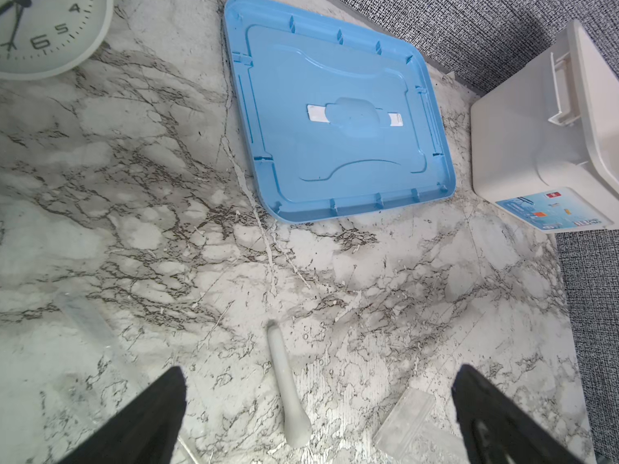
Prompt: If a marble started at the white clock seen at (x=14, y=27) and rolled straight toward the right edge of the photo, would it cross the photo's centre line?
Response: Yes.

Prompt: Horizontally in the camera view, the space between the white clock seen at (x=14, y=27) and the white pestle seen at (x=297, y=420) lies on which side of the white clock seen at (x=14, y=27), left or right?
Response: Right.

